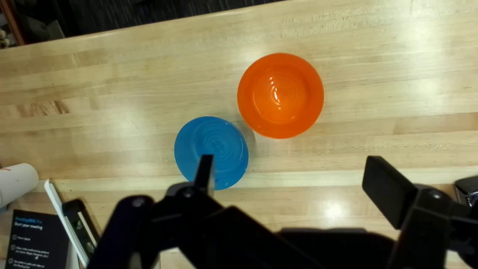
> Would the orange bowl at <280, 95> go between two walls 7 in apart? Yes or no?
yes
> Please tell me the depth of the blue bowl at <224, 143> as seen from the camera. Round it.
The range from the camera to the blue bowl at <224, 143> is 46 cm.
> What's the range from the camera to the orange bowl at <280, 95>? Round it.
The estimated depth of the orange bowl at <280, 95> from the camera is 43 cm.
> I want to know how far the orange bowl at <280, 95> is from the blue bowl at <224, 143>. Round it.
distance from the orange bowl at <280, 95> to the blue bowl at <224, 143> is roughly 12 cm
